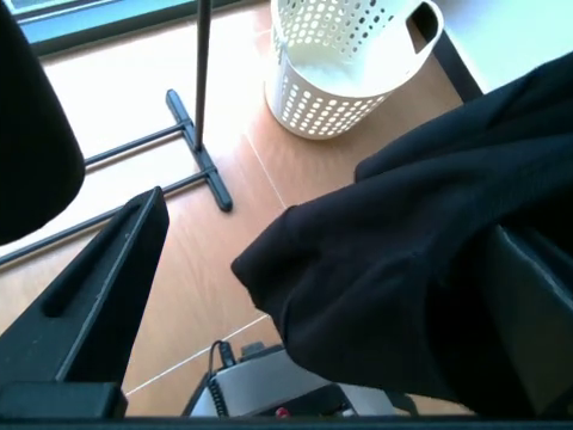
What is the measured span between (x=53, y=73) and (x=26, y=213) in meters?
0.97

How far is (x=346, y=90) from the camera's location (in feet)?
4.41

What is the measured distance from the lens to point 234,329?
1.08 metres

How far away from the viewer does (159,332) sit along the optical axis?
1.04 metres

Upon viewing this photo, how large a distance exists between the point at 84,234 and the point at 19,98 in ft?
2.71

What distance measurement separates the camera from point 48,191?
1.288ft

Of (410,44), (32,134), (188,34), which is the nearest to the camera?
(32,134)

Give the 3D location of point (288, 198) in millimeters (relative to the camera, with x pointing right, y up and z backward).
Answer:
(6, 50, -1215)

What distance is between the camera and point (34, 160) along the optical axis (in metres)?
0.36

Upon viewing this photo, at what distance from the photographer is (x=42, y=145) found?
1.179 feet

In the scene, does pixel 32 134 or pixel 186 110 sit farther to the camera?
pixel 186 110

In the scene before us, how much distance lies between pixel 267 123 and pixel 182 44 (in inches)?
15.19

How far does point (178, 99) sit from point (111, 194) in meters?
0.35

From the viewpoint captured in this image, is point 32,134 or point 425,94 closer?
point 32,134

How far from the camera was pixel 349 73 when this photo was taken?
133.7 cm

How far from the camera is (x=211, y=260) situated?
3.670ft

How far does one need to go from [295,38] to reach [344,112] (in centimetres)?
35.6

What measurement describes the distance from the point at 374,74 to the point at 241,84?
432 mm

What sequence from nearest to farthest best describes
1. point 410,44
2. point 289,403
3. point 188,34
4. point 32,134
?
point 32,134
point 289,403
point 410,44
point 188,34

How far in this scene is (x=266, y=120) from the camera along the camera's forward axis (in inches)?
49.98

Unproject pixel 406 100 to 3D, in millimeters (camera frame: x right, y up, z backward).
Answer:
(443, 421, -1434)

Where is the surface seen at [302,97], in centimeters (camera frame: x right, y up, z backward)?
(4.3, 30.9, -102.4)

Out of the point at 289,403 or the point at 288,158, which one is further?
the point at 288,158
